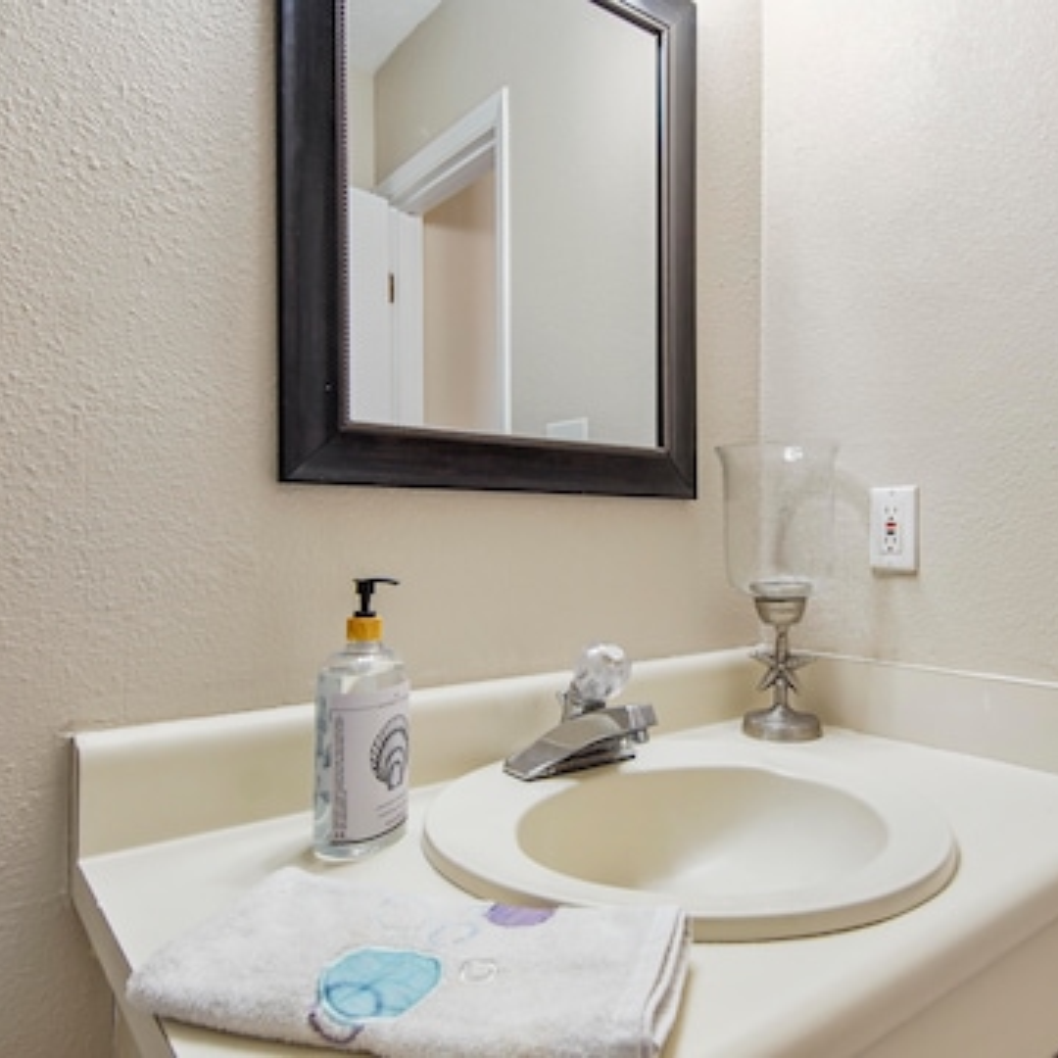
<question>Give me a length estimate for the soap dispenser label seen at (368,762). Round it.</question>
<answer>Around 10 centimeters.</answer>
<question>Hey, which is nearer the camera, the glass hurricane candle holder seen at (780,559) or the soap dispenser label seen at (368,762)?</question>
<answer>The soap dispenser label.</answer>
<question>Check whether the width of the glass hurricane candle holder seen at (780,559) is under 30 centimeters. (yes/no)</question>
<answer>Yes.</answer>
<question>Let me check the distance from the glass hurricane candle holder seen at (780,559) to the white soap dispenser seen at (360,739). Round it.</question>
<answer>Around 52 centimeters.</answer>
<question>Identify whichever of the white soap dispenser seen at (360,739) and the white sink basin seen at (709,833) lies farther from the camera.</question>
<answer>The white sink basin.</answer>
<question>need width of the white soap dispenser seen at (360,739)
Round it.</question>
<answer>Around 6 centimeters.</answer>
